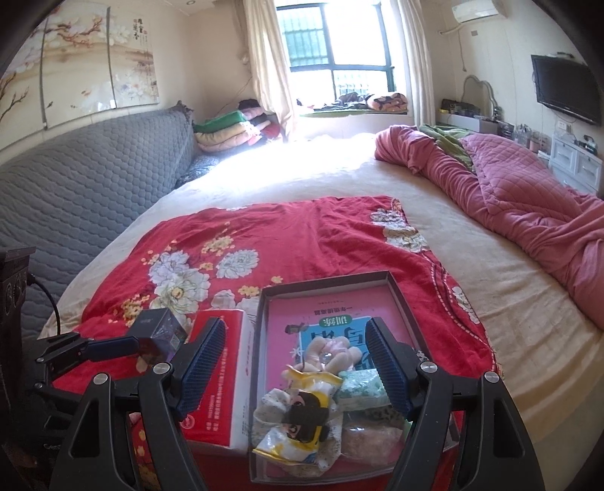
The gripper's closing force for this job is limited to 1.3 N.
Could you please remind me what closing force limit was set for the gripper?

The gripper's closing force is limited to 1.3 N.

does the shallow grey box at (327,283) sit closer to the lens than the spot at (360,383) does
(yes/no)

no

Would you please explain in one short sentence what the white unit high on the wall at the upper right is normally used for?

It is an air conditioner, normally used to cool or heat a room.

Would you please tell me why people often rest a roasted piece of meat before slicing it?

Resting helps the meat keep more of its juices when it is sliced.

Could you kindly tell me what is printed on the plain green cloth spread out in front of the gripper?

That cloth is red, with printed flowers.

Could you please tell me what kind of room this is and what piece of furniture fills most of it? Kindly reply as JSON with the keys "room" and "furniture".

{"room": "bedroom", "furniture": "bed"}

